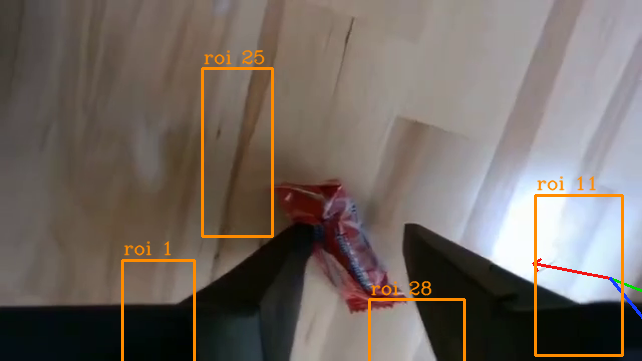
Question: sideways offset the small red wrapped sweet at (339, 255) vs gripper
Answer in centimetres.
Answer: left: 0.6 centimeters

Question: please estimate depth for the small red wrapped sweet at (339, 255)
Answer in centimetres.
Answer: approx. 10.3 centimeters

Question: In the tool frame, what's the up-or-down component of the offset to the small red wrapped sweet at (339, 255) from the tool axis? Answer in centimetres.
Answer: down: 0.2 centimeters

